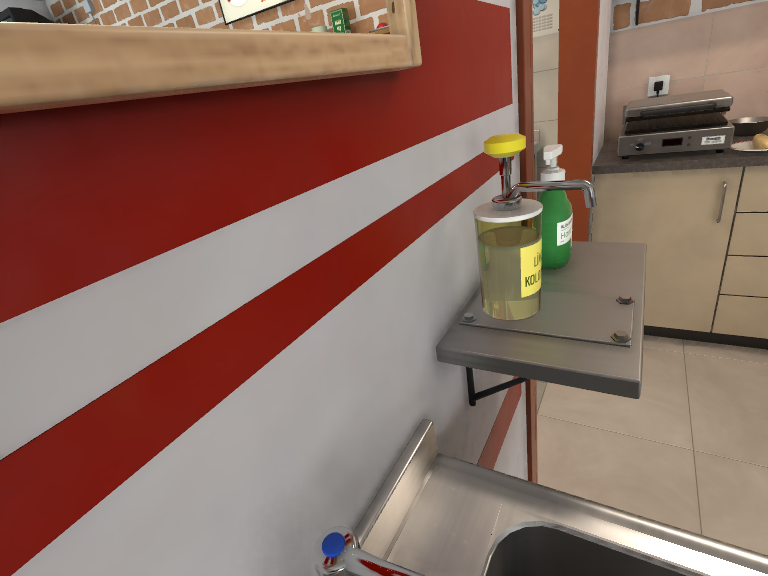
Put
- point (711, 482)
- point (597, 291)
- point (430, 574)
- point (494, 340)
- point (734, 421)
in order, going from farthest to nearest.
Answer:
point (734, 421) → point (711, 482) → point (597, 291) → point (494, 340) → point (430, 574)

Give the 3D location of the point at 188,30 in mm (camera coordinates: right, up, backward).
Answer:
(-78, 103, -164)

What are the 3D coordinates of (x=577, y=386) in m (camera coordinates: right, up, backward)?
(0.187, -0.095, -0.398)

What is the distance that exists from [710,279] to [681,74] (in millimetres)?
965

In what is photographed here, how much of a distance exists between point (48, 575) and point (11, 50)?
0.186 m

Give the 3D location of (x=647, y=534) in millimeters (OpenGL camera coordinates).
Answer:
(225, -210, -351)

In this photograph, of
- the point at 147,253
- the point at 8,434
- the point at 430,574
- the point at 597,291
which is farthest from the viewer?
the point at 597,291

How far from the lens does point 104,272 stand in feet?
0.548

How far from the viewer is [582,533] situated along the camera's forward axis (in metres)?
0.361

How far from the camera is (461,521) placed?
0.389 meters

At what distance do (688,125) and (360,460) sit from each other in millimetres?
1929

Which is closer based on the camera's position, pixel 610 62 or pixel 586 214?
pixel 586 214

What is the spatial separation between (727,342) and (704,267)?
0.421 m

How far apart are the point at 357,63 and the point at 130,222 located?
169mm

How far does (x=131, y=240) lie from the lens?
6.89 inches

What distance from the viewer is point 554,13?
6.662 feet

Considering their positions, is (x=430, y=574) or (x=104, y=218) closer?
(x=104, y=218)

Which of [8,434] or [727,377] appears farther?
[727,377]

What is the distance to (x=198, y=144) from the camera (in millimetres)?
198

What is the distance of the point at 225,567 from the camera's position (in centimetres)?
23.4

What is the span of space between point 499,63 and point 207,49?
51.7cm

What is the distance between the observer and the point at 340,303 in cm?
30.7

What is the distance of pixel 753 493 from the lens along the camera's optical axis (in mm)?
1264
